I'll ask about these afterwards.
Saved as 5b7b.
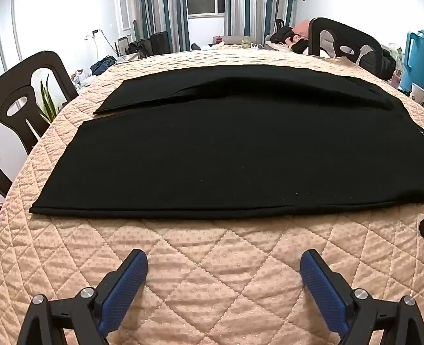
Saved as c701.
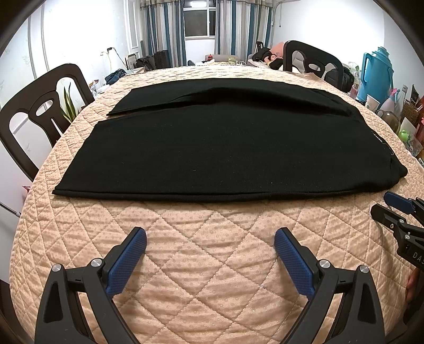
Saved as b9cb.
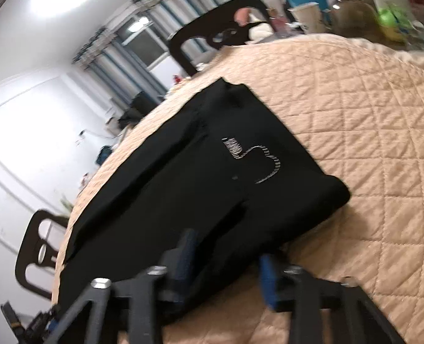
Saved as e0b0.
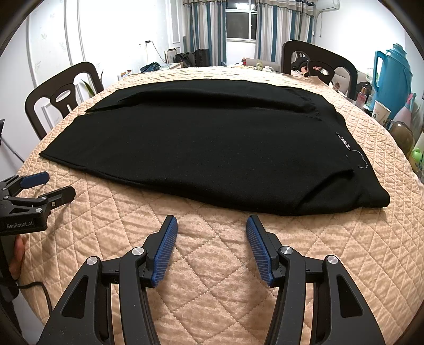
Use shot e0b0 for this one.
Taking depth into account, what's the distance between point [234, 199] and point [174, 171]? About 5.9cm.
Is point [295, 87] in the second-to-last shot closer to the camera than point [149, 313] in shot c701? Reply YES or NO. NO.
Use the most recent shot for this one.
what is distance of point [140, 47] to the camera About 162.1cm.
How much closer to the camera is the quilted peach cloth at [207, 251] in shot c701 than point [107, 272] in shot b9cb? 8.3cm.
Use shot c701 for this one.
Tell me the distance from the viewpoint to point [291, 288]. About 8.1cm.
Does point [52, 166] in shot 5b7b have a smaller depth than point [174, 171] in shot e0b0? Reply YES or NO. NO.
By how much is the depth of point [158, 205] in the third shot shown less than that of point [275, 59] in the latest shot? 275.8cm.
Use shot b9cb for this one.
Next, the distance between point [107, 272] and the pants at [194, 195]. About 15.6cm.
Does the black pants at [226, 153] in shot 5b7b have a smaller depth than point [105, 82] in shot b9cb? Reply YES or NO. YES.
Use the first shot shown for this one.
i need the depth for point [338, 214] About 12.0cm.
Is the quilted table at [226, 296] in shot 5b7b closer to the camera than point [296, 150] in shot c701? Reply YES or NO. YES.
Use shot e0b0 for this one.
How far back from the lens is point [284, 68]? About 48.6cm.
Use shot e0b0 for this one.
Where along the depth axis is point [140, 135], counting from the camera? About 18.9cm.
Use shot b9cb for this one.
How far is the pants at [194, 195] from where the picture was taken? About 16.3cm.
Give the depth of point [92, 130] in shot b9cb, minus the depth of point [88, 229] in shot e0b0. 236.0cm.
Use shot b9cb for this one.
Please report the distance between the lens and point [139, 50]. About 321.0cm.
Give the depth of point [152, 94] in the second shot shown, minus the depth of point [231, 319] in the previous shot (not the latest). 17.5cm.
